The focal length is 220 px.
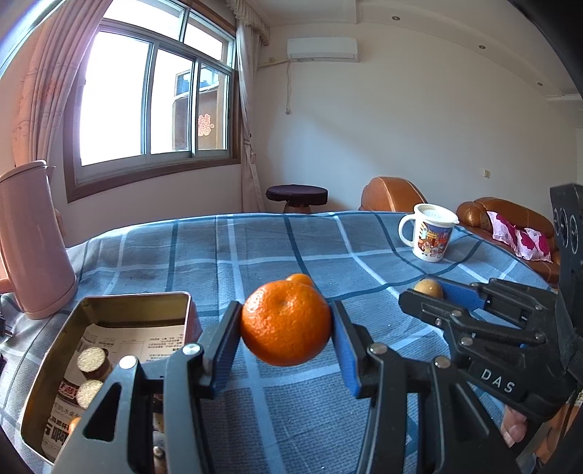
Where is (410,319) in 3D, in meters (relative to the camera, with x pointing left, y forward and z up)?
(-0.153, 0.230, -0.085)

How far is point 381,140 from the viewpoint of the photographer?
6.664 ft

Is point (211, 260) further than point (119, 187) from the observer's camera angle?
No

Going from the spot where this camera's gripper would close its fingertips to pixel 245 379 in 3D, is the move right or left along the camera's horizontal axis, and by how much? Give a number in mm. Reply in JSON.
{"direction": "left", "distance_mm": 34}

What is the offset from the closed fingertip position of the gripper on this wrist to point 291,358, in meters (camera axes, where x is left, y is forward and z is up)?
(-0.003, -0.038, -0.014)

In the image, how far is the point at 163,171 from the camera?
1247 millimetres

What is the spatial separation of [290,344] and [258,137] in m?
2.648

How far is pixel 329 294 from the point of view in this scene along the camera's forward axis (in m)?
0.291

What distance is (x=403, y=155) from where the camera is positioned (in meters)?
2.024

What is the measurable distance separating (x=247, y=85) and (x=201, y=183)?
3.803ft

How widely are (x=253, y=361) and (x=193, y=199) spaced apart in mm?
1665

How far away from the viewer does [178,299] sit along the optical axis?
206mm

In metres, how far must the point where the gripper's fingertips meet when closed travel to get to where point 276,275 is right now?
0.196

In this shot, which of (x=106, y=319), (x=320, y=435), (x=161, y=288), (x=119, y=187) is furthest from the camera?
(x=119, y=187)

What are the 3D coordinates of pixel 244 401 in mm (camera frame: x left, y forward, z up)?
(32, 145, -121)

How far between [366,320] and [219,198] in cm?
195.6

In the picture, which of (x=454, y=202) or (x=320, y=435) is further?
(x=454, y=202)

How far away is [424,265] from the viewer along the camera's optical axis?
1.215 ft

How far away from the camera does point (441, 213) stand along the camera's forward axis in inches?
14.84

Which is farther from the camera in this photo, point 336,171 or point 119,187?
point 336,171

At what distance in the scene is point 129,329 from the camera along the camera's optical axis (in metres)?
0.200

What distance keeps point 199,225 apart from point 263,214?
12.3 cm

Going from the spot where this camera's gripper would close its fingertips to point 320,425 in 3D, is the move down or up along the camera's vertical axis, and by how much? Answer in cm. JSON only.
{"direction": "down", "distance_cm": 9.7}

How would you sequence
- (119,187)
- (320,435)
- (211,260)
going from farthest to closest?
1. (119,187)
2. (211,260)
3. (320,435)

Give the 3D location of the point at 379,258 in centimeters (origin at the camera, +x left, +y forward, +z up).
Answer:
(-17.3, 38.5, -1.7)

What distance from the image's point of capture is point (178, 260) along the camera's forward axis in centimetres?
32.4

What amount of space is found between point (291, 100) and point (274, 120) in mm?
308
